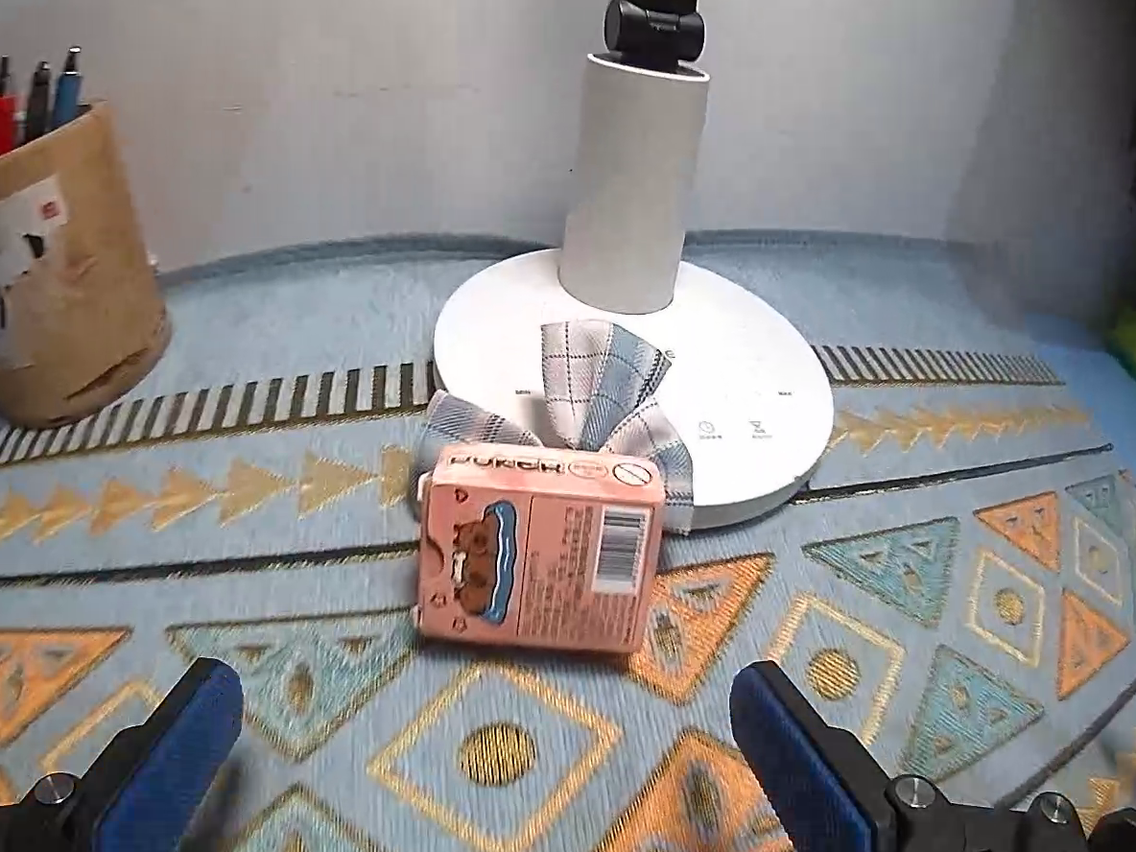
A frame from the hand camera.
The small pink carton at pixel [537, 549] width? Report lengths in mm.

56 mm.

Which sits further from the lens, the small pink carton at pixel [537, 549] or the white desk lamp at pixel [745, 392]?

The white desk lamp.

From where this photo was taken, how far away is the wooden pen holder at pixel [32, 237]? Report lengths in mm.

151 mm.

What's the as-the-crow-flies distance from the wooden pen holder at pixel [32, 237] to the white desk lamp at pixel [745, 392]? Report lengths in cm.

26.9 cm.

